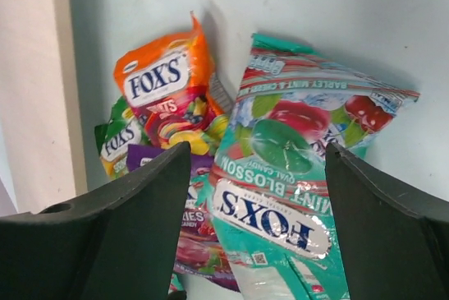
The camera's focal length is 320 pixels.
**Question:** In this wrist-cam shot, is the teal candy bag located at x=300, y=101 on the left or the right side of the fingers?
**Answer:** Right for the teal candy bag located at x=300, y=101.

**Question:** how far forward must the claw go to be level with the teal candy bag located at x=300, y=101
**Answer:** Around 6.1 cm forward.

